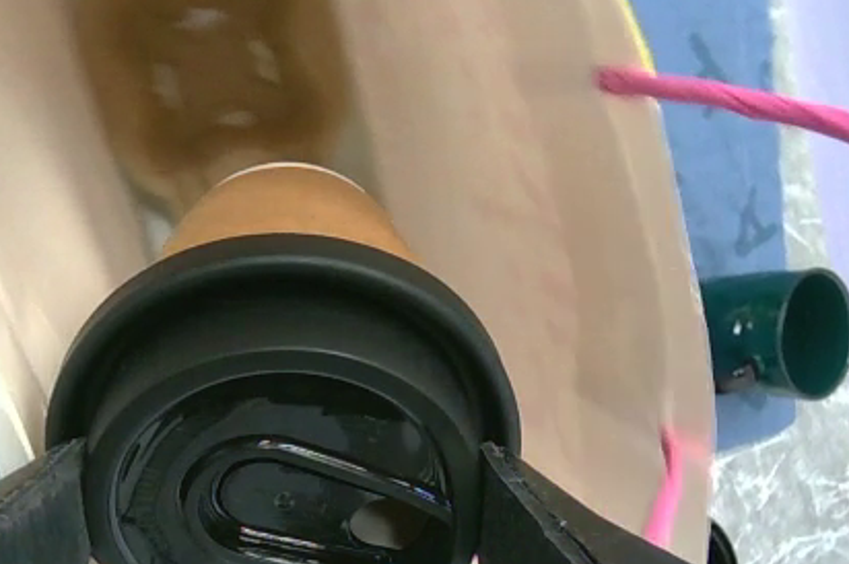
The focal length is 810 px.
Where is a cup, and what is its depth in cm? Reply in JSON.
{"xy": [800, 348], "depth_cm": 57.4}
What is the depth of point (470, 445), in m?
0.134
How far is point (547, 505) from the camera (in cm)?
11.0
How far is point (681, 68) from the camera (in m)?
0.577
